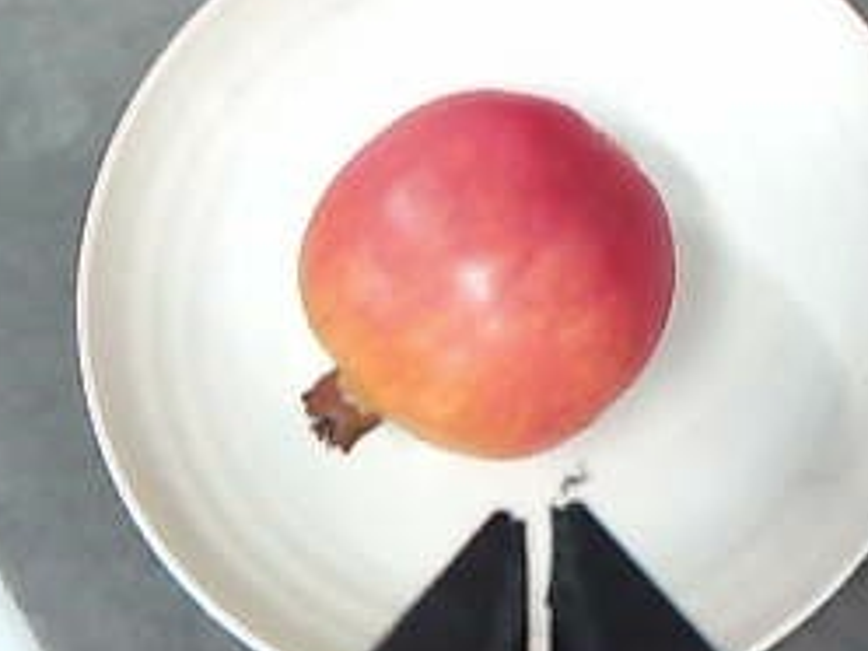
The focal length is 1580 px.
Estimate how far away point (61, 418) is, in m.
0.38
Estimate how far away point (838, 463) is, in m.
0.35
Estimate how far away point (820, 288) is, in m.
0.38
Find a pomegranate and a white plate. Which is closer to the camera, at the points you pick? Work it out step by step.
Pomegranate: at (491, 250), depth: about 31.2 cm
White plate: at (757, 460), depth: about 36.3 cm
Depths: 31.2 < 36.3
Closer to the camera: pomegranate
